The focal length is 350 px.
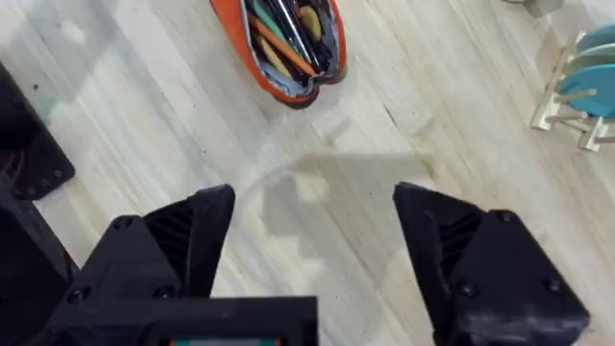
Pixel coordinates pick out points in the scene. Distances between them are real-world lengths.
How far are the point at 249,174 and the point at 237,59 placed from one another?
0.147 metres

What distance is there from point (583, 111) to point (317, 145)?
1.093 ft

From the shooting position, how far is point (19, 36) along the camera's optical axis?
1.462ft

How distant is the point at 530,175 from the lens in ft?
1.480

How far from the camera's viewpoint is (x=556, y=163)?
1.477 ft

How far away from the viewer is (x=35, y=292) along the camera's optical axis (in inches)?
18.07

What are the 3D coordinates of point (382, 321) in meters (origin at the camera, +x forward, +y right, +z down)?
(0.463, 0.094, 0.203)

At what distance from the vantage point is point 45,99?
45.0 centimetres

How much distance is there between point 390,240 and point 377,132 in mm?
142

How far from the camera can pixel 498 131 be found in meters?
0.448

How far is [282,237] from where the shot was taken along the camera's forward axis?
0.458m

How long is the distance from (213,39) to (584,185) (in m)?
0.510

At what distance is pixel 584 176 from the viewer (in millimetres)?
451

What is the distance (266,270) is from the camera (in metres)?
0.461

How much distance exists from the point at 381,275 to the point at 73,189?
41.6 centimetres

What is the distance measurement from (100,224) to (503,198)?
52.4 cm

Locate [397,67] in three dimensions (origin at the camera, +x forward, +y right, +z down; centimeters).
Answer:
(44.5, 10.8, -12.7)

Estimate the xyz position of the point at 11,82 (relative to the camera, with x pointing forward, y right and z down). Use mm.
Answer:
(446, -382, -109)
